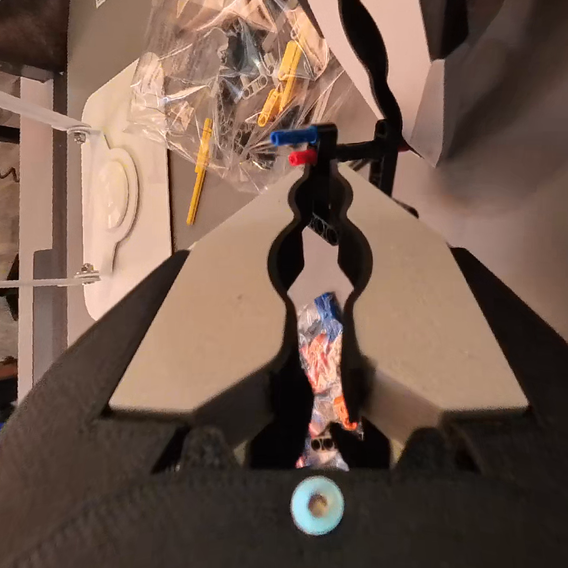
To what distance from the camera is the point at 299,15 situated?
0.700 ft

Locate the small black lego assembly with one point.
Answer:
(321,170)

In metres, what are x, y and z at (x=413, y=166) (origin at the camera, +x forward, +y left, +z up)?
(0.186, -0.060, 0.055)

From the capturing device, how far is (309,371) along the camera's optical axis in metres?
0.238

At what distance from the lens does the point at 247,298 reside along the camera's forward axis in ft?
0.278

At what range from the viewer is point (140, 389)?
0.072 m

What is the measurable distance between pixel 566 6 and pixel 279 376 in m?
0.167

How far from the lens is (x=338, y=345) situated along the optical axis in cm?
22.3

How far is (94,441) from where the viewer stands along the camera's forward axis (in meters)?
0.067

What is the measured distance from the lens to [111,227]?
1.278 ft

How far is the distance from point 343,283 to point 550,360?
0.154 m

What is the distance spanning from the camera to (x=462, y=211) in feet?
0.564

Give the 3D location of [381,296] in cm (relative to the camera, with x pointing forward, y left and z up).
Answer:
(8.3, -1.9, -0.2)
